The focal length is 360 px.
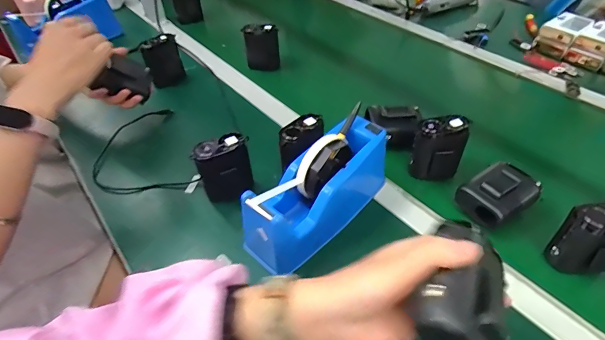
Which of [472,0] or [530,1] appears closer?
[472,0]

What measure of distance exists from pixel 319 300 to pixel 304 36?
1.224 metres

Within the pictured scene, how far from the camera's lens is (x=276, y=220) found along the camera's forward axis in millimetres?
356

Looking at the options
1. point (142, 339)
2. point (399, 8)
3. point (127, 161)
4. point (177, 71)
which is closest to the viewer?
point (142, 339)

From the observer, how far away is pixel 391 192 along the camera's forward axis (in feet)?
1.641

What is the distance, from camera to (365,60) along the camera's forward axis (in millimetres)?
1382

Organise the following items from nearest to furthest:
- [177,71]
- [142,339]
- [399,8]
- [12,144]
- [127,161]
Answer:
[142,339] → [12,144] → [127,161] → [177,71] → [399,8]

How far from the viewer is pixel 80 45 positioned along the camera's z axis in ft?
1.316

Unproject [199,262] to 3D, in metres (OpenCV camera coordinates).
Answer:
(-0.093, 0.083, 0.327)

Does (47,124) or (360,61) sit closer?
(47,124)

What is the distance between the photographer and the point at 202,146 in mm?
451

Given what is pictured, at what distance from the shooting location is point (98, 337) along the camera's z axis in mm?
271

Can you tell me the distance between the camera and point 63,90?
43.5 centimetres

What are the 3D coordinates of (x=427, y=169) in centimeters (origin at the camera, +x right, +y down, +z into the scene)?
(17.6, -0.1, 50.9)

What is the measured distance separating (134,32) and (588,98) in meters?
0.986

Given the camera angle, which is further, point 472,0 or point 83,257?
point 472,0

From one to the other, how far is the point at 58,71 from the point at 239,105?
1.024 ft

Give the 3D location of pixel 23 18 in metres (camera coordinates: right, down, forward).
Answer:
(-0.608, -0.331, 0.801)

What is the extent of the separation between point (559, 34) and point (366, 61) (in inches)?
28.12

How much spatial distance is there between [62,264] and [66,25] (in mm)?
386

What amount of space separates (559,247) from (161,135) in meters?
0.594

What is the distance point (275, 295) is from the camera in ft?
0.886

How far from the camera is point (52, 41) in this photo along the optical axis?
0.389 meters
